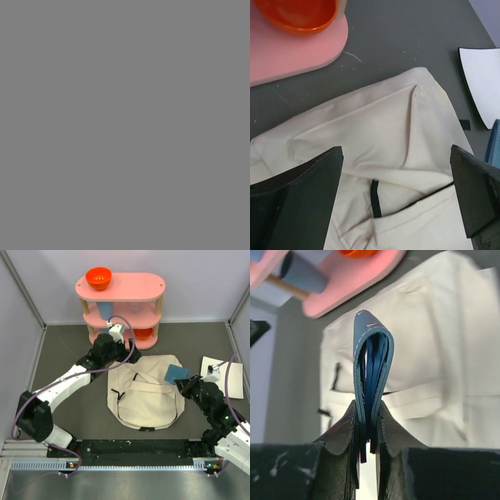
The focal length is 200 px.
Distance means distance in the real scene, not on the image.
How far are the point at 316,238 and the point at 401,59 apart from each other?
0.400 m

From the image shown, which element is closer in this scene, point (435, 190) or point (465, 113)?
point (435, 190)

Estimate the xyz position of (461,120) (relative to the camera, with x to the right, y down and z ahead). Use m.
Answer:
(0.198, -0.009, 0.451)

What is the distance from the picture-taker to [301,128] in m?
0.271

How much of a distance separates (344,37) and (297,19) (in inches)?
3.45

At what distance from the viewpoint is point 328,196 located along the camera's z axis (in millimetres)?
122

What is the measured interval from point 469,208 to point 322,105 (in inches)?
9.78

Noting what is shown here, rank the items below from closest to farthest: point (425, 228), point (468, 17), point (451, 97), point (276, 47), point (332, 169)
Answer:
point (332, 169)
point (425, 228)
point (276, 47)
point (451, 97)
point (468, 17)

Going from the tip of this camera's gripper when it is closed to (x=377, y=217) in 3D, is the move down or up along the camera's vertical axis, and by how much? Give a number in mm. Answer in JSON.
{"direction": "down", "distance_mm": 96}

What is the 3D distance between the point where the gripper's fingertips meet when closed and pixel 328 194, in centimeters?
5.4

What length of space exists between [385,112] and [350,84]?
119 mm

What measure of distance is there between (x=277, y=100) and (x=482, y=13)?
2.096 ft

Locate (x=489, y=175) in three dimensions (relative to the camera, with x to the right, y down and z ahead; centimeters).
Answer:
(5.0, 2.2, 8.5)

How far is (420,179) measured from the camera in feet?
0.929

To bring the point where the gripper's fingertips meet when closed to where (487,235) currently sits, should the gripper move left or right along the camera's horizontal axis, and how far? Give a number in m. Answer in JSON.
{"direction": "right", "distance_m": 0.033}

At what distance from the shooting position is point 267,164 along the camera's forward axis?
26.6 centimetres

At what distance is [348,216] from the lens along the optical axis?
0.259 meters

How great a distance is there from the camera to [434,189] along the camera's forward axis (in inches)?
11.35

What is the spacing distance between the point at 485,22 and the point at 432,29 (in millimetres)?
247

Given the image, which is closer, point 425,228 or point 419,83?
point 425,228

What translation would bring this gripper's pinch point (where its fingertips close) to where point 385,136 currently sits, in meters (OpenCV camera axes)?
(0.000, -0.004, 0.140)

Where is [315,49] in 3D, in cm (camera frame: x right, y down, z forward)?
(-9.9, -12.7, 35.0)

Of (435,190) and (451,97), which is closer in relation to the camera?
(435,190)

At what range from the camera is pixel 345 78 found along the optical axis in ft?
1.265

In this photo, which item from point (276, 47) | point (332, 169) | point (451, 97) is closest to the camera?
point (332, 169)

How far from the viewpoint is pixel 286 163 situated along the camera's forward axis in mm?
265

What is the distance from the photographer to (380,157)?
0.275 metres
